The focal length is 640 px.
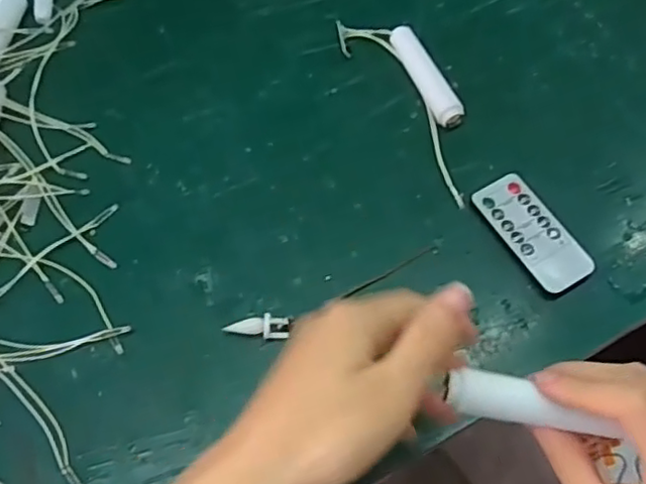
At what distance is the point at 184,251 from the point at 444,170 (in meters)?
0.18

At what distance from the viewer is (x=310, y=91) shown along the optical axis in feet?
1.56

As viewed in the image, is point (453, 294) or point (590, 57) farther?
point (590, 57)

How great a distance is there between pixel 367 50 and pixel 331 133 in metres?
0.08

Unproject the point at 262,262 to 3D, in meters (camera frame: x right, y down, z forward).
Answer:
(-0.039, 0.013, 0.408)

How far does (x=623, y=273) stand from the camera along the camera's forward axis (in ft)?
1.32

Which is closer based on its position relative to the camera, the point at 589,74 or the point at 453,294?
the point at 453,294

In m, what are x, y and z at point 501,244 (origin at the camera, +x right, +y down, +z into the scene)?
(0.115, 0.002, 0.411)

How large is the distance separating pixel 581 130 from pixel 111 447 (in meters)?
0.37

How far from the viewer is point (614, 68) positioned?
0.48m

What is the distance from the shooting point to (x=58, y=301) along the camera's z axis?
0.40 meters

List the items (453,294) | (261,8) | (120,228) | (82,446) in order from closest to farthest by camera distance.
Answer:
1. (453,294)
2. (82,446)
3. (120,228)
4. (261,8)

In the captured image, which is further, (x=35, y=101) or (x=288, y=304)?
(x=35, y=101)

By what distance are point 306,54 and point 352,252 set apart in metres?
0.17

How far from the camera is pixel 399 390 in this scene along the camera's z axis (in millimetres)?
246

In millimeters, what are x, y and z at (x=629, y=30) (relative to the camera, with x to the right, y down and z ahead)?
(243, -168, 505)

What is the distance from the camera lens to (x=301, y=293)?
39.7 cm

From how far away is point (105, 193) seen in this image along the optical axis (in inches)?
16.98

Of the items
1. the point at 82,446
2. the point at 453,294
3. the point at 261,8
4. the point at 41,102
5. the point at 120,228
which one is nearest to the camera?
the point at 453,294

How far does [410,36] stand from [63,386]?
1.121ft

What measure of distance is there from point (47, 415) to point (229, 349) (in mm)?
108

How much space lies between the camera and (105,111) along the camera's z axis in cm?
46.5

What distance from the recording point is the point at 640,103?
0.47 metres
